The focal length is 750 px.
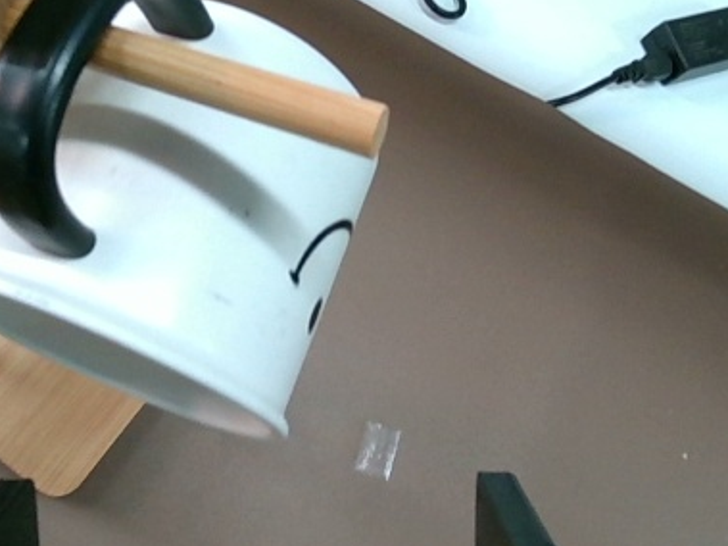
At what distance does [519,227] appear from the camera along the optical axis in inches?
20.55

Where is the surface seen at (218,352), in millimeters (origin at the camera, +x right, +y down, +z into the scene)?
(-30, 16, 152)

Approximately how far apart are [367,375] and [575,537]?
0.163 m

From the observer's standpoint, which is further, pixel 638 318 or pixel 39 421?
pixel 638 318

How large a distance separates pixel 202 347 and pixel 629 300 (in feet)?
1.456

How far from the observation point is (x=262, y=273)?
0.161m

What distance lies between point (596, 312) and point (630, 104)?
0.598 ft

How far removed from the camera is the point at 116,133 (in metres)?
0.152

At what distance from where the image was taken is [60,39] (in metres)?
0.119

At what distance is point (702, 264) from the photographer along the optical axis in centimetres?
56.6

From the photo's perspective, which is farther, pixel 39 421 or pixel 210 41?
pixel 39 421

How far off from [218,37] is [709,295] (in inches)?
19.39

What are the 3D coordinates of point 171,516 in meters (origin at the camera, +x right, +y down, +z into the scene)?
(-0.104, 0.130, 0.405)

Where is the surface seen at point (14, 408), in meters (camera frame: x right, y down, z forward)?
(-0.185, 0.071, 0.385)

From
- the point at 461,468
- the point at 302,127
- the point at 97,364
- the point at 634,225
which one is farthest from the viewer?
the point at 634,225

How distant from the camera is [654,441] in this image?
0.516 meters

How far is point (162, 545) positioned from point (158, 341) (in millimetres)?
295

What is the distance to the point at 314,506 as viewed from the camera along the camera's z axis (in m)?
0.432

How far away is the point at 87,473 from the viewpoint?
0.390 metres

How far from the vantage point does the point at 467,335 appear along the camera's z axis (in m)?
0.490

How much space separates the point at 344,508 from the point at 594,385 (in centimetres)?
18.9

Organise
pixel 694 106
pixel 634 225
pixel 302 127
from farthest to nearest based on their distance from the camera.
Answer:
pixel 694 106, pixel 634 225, pixel 302 127

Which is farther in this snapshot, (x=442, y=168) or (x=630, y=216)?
(x=630, y=216)
